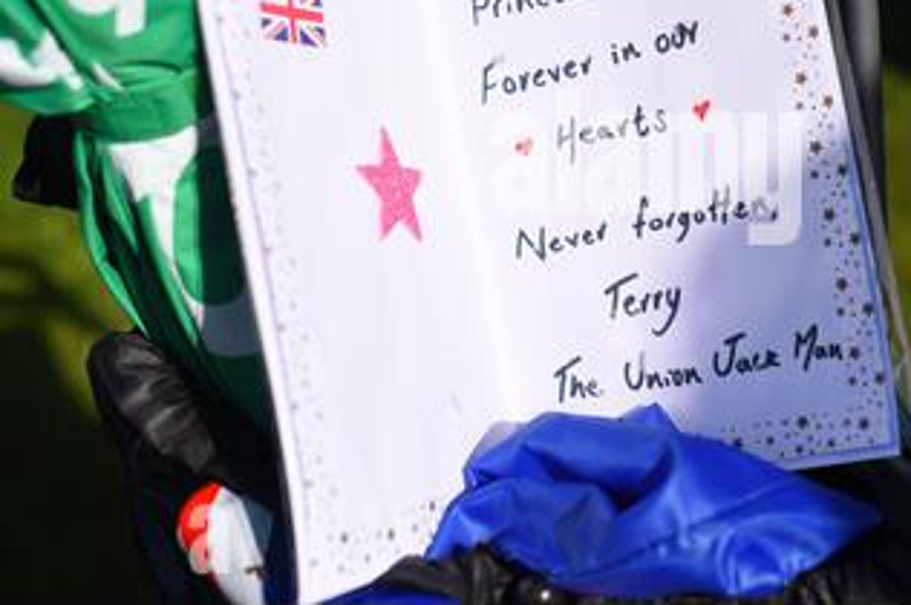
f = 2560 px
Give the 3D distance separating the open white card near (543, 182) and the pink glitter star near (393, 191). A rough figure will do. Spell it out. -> Seven centimetres
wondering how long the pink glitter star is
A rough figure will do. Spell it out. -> Five centimetres
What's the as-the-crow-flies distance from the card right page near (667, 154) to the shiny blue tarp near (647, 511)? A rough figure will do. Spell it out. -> Eighteen centimetres
